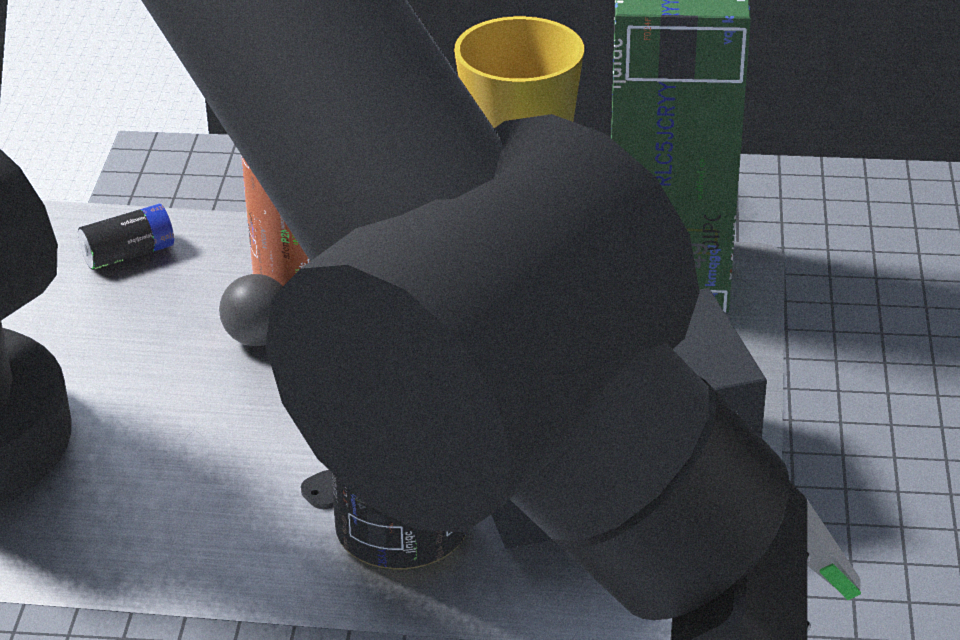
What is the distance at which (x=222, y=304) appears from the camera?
114.6cm

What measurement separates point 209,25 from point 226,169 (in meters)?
0.640

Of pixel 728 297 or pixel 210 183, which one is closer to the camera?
pixel 728 297

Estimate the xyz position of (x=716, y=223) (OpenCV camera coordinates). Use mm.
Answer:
(129, -53, 1145)

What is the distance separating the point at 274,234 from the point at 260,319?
0.050m

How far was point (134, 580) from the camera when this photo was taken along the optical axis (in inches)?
40.01

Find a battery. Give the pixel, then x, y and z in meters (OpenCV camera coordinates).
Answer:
[126, 236], at (-0.204, -0.048, 1.213)

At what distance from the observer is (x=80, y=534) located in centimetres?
104.3

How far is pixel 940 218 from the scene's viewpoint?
1255 mm

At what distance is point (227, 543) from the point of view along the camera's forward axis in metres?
1.036

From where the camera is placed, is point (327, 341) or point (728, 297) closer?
point (327, 341)

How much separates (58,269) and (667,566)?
0.630 meters

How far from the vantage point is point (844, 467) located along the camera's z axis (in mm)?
1076

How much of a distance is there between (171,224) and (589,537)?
23.44 inches

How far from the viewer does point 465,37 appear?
48.77 inches

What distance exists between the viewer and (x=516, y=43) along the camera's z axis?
1262 mm

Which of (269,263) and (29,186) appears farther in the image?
(269,263)

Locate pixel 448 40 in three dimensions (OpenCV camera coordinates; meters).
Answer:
(-0.024, -0.212, 1.598)
